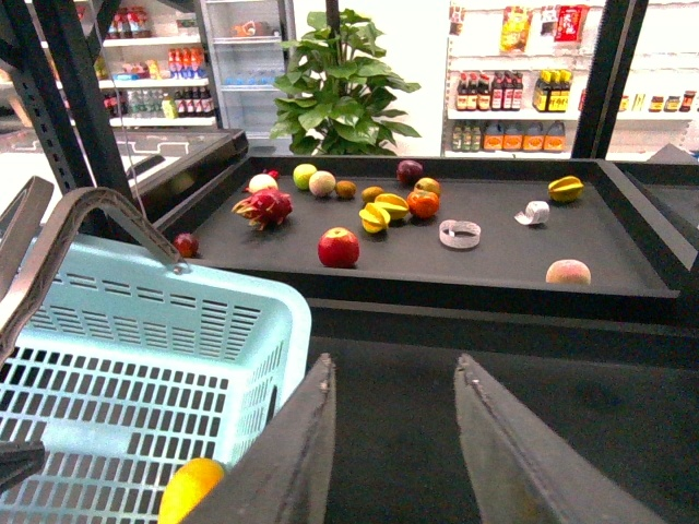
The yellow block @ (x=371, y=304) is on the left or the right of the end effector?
There isn't a yellow block in this view.

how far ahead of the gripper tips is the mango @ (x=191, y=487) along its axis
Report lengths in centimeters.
approx. 18.4 cm

